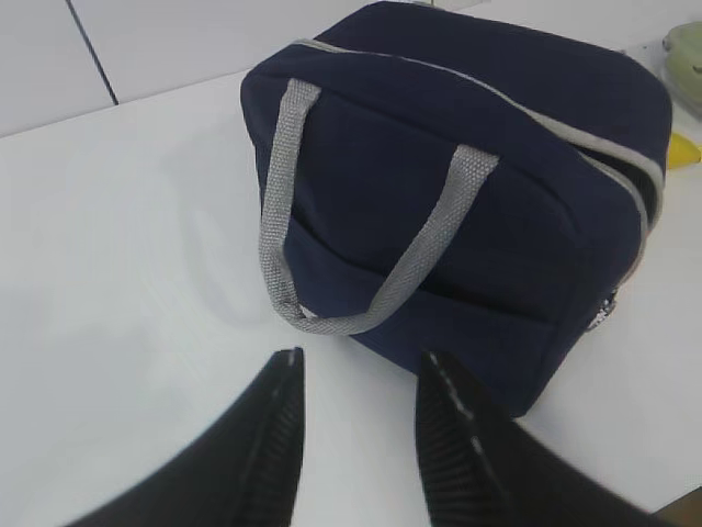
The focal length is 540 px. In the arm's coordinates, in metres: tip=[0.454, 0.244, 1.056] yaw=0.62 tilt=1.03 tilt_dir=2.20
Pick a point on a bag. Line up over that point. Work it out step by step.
Bag: at (462, 186)
Going straight down, the gripper lands: below the picture
Error right in the picture ≈ 0.041 m
Error up in the picture ≈ 0.109 m
Picture right, in the arm's axes = (cos(yaw), sin(yaw)) = (cos(0.62), sin(0.62)) = (0.814, 0.581)
Picture up, in the arm's axes = (-sin(yaw), cos(yaw)) = (-0.581, 0.814)
Move = error right · picture right + error up · picture up = 0.041 · (0.814, 0.581) + 0.109 · (-0.581, 0.814) = (-0.030, 0.113) m
New position = tip + move = (0.454, 0.244) + (-0.030, 0.113) = (0.424, 0.357) m
Length of the move = √((-0.030)² + 0.113²) = 0.117 m
Lined up before moving (within 0.02 m)? 0.117 ≥ 0.02, so no
